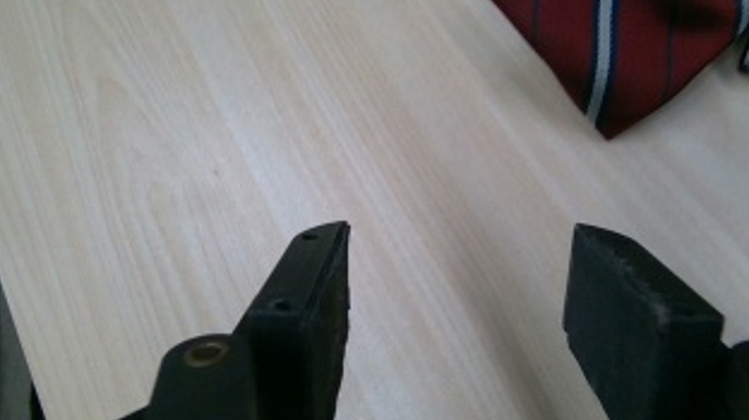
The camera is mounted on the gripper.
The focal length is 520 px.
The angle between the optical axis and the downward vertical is 18 degrees.
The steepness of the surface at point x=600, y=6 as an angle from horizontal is 28 degrees.
